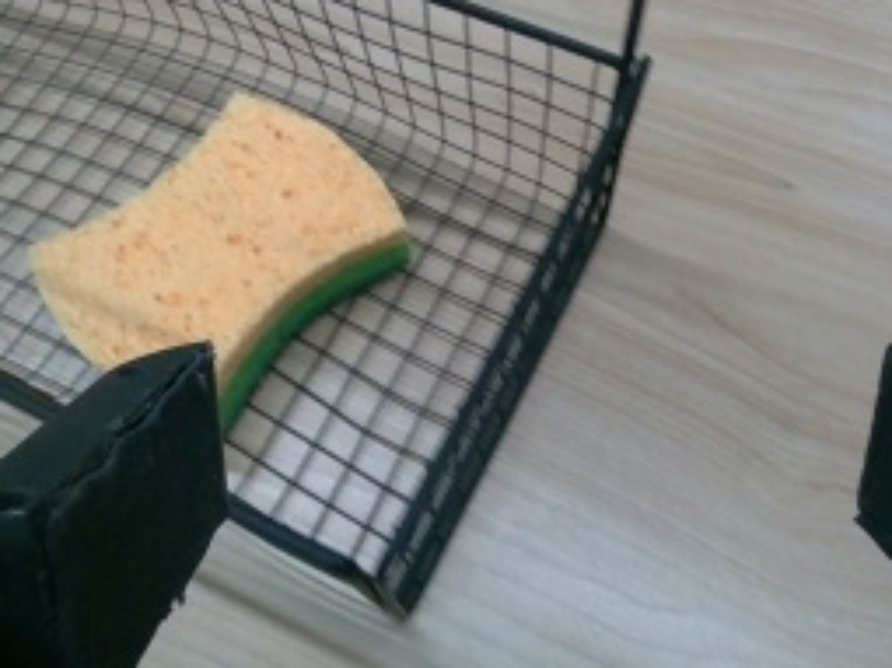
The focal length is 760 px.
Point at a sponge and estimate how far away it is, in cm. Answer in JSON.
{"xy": [260, 232], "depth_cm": 22.6}
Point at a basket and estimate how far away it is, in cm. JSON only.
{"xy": [124, 12], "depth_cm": 31.0}
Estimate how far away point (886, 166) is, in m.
0.273
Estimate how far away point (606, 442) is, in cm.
22.7
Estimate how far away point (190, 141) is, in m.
0.279
